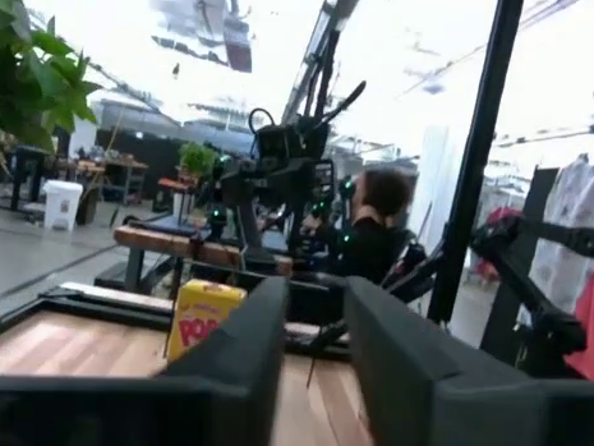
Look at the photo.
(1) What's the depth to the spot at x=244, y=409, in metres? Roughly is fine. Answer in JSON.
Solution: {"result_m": 0.05}
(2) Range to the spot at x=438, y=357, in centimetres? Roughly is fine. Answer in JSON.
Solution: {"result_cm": 7}
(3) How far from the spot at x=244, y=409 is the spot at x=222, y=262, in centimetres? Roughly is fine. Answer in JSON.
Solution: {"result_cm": 190}
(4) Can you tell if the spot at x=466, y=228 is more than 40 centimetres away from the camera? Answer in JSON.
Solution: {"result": true}
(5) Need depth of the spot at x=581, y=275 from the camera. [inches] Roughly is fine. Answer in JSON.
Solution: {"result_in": 142}
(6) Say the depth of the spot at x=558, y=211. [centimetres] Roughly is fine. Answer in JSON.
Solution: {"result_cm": 391}
